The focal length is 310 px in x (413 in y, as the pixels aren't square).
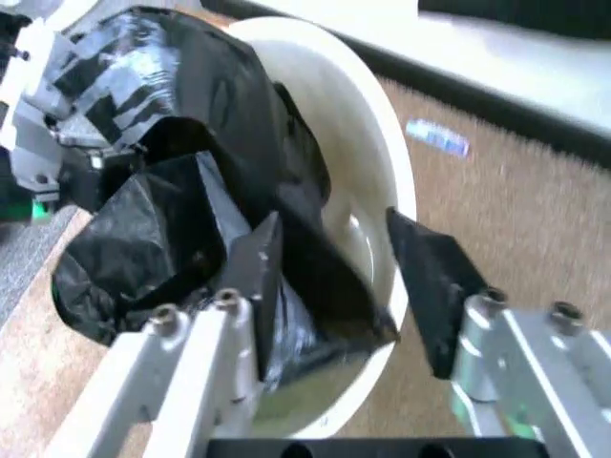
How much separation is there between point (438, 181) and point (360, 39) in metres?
0.253

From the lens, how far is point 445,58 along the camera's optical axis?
0.508m

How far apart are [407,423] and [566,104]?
0.411m

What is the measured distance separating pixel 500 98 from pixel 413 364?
0.347m

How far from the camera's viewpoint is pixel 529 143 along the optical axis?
499 mm

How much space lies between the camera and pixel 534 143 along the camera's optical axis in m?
0.497

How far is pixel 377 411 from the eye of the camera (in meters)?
0.441

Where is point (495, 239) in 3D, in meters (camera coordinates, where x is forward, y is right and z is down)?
(0.472, 0.297, 0.010)

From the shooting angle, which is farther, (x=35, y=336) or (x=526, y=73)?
(x=35, y=336)

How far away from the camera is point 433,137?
551 millimetres

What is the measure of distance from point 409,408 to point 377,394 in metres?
0.045

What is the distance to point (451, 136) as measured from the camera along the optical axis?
54.3cm

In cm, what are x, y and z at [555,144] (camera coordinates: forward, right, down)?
(48.0, 39.8, -10.1)

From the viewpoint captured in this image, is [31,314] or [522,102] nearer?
[522,102]

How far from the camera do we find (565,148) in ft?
1.554

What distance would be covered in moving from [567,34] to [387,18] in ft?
0.910

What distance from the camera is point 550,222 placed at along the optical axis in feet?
1.502

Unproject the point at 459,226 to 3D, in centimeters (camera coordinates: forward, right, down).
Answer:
(49.2, 25.2, -0.5)

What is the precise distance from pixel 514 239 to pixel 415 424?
0.255 metres

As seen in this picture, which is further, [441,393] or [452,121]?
[452,121]

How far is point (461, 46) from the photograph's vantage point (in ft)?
1.563
